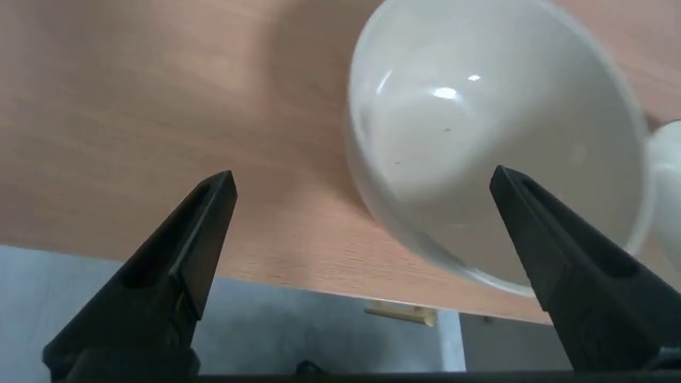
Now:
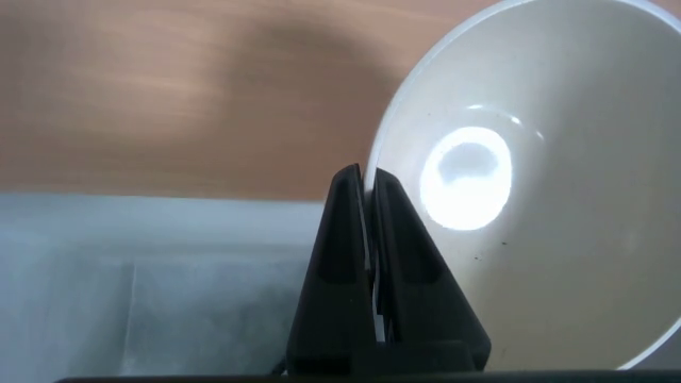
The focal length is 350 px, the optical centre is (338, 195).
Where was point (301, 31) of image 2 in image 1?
[343, 78]
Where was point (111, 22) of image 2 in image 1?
[124, 46]
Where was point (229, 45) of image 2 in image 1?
[257, 86]
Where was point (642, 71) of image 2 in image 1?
out of view
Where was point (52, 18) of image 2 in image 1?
[57, 34]
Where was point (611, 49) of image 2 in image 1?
out of view
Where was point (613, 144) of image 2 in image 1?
out of view
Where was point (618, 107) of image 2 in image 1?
out of view
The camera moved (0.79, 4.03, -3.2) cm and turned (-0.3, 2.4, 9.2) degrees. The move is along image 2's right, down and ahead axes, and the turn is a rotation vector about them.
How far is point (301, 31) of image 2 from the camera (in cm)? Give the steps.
Match in image 1: (343, 78)
Lens distortion: small
Without the rotation = (343, 78) rotated by (0.3, -2.4, -9.2) degrees = (309, 78)
Parallax in y = 78 - 31 = 47 px
Pixels from centre = 78 - 195 = -117 px
Depth = (focal length × move down - pixels from centre × move ahead) / parallax = (350 × 4.03 - (-117) × (-3.2)) / 47 = (1410.5 - 374.4) / 47 = 1036.1 / 47 = 22.0 cm
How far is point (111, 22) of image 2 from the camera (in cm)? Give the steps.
Match in image 1: (124, 46)
Lens distortion: small
Without the rotation = (124, 46) rotated by (0.3, -2.4, -9.2) degrees = (81, 78)
Parallax in y = 78 - 22 = 56 px
Pixels from centre = 78 - 195 = -117 px
Depth = (focal length × move down - pixels from centre × move ahead) / parallax = (350 × 4.03 - (-117) × (-3.2)) / 56 = (1410.5 - 374.4) / 56 = 1036.1 / 56 = 18.5 cm
